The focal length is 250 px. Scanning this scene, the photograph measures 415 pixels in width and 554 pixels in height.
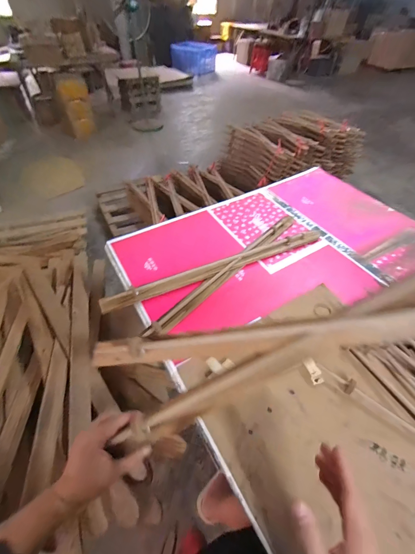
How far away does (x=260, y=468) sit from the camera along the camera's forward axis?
47.2 cm

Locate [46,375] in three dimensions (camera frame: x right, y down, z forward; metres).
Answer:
(-0.432, 0.263, 0.665)

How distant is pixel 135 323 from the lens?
0.86 m

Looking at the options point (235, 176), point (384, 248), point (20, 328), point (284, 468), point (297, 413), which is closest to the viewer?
point (284, 468)

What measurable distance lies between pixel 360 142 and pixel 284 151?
0.59m

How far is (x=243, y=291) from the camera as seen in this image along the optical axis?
77.0 centimetres

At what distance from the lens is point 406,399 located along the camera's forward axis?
544 mm

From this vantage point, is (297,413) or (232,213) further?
(232,213)

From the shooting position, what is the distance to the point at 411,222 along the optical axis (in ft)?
2.99

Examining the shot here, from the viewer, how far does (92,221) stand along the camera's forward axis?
180.3 centimetres

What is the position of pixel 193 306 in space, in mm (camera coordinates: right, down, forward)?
(-41, 84, 709)

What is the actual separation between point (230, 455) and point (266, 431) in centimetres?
8.9

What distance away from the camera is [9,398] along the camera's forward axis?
2.130 feet

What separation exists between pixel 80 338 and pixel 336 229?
97.1 cm

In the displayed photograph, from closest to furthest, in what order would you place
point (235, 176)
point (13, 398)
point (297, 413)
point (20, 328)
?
point (297, 413) < point (13, 398) < point (20, 328) < point (235, 176)

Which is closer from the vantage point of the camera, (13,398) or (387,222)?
(13,398)

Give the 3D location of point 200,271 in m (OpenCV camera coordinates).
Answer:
(-0.021, -0.017, 0.761)

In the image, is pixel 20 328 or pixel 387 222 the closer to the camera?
pixel 20 328

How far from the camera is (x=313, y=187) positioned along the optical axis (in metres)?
1.06

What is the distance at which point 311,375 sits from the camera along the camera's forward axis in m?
0.57

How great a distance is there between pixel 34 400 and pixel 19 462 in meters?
0.13

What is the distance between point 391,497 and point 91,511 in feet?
1.89

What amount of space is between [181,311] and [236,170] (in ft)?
4.83
